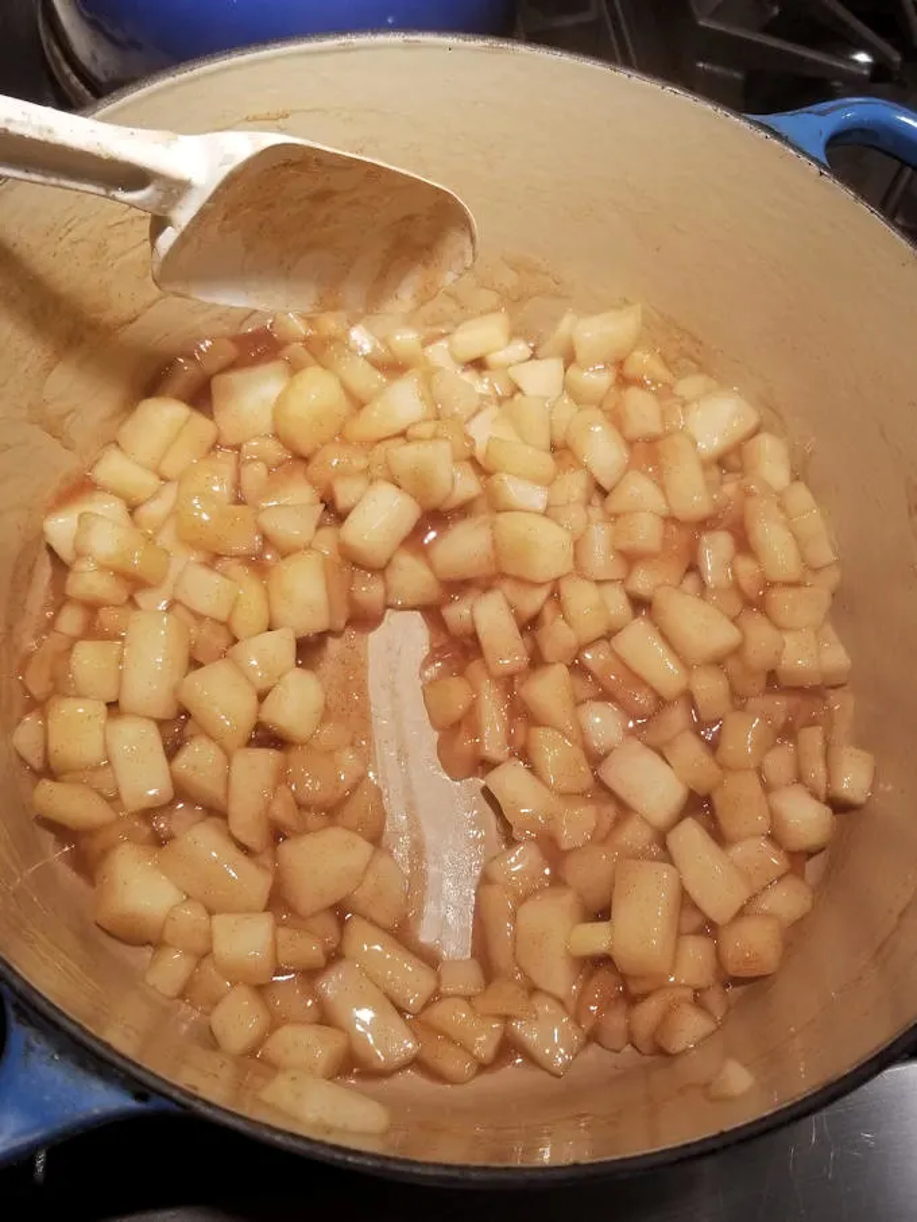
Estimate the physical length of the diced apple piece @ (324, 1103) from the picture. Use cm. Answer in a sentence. I'd guess 3.0 centimeters.
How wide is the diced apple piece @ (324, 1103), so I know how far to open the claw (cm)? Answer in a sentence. I'd estimate 1.1 centimeters.
